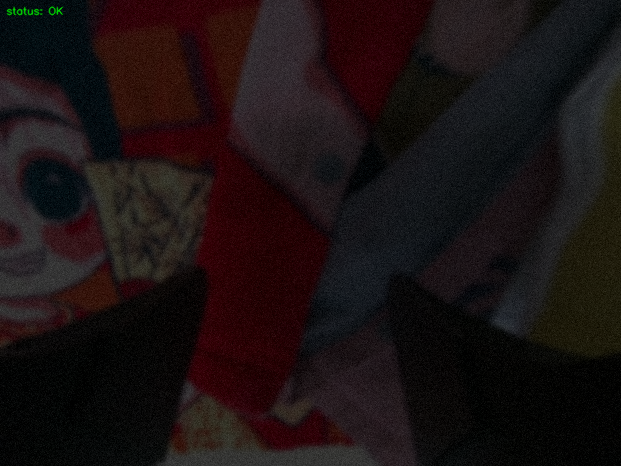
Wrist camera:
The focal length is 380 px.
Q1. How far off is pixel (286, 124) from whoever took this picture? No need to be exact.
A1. 168 mm.

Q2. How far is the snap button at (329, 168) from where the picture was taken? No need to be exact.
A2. 173 mm.

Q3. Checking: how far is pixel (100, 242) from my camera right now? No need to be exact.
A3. 216 mm.

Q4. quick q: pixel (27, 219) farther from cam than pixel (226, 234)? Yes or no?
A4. Yes.

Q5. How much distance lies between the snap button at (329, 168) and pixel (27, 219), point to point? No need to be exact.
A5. 175 mm.

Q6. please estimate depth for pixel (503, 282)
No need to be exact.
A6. 185 mm.

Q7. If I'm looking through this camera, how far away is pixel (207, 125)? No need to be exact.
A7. 180 mm.

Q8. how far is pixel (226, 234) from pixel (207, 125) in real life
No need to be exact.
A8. 52 mm.

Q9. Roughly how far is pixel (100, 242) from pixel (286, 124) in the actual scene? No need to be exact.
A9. 130 mm.

